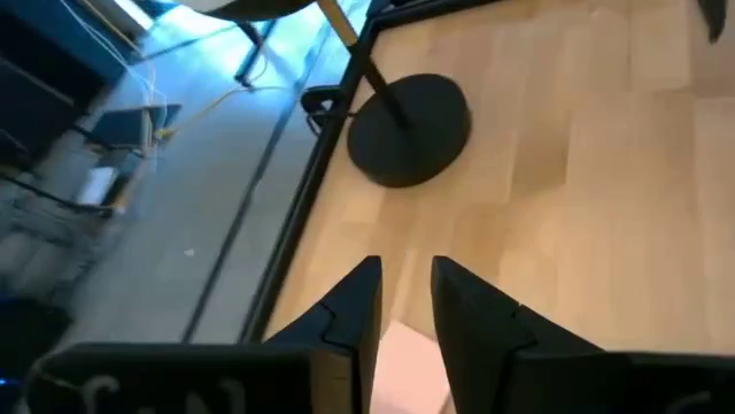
The estimated depth of the point at [159, 255] from the camera is 214.8 centimetres.
The point at [581, 257] has a depth from the camera of 31.8 centimetres.
Out of the point at [523, 395] and the point at [404, 309], the one further from the camera is the point at [404, 309].
From the camera's viewpoint, the closer of the point at [165, 197] and the point at [357, 270] is the point at [357, 270].
The distance of the point at [404, 309] from the point at [650, 217] is about 22.8 centimetres.
The point at [650, 217] lies at roughly 30.8 centimetres from the camera.
